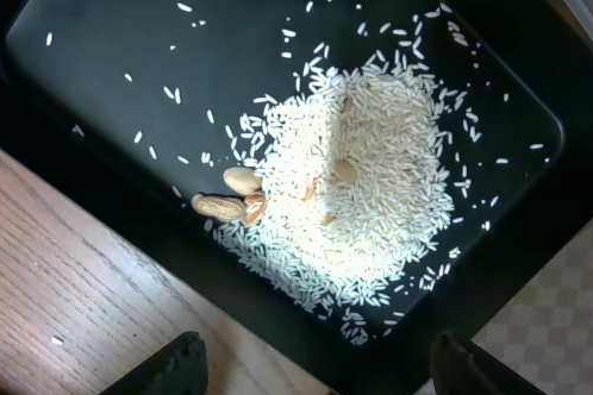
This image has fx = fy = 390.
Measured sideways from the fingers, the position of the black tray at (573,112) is 12.9 cm to the right.
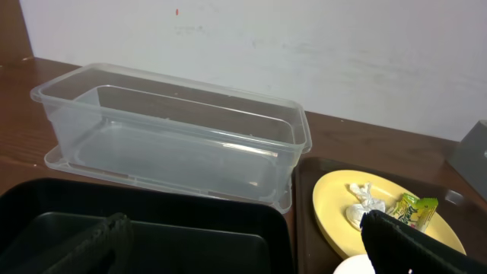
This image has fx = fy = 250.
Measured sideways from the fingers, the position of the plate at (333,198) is 12.7 cm to the right.
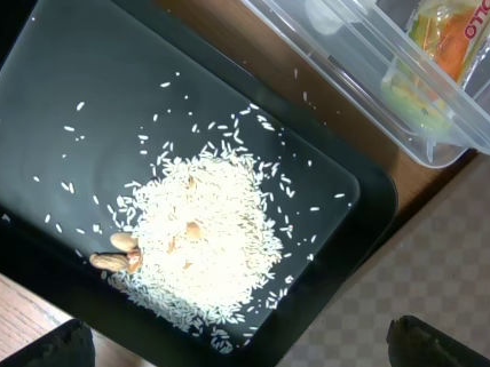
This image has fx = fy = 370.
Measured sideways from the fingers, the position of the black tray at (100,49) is 9.0 cm to the left.
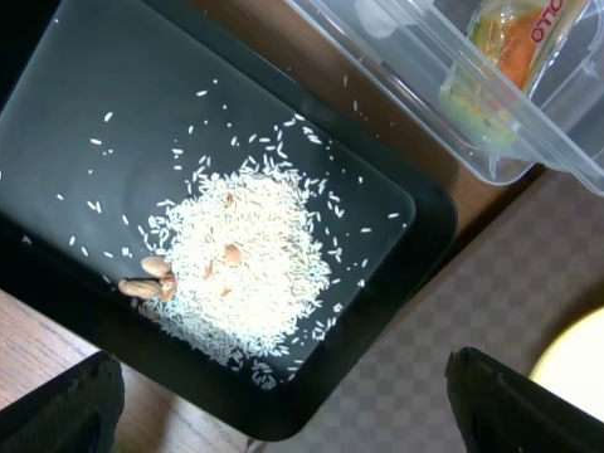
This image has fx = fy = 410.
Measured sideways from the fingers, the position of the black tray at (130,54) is 8.9 cm to the left.
